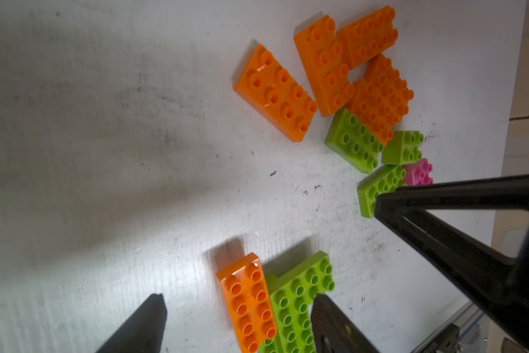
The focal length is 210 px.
From this vantage point, how far off is the pink brick near (418, 170)? Give it in cm. Just the number. -> 22.2
What's the camera depth reading for the orange brick near (266, 85)? Give it in cm. Just the number. -> 14.3
Quick check: width of the orange brick near (266, 85)? Give it in cm. Just the number. -> 3.5
What does the orange brick near (266, 85) measure lengthwise? Give it in cm. Just the number. -> 6.0
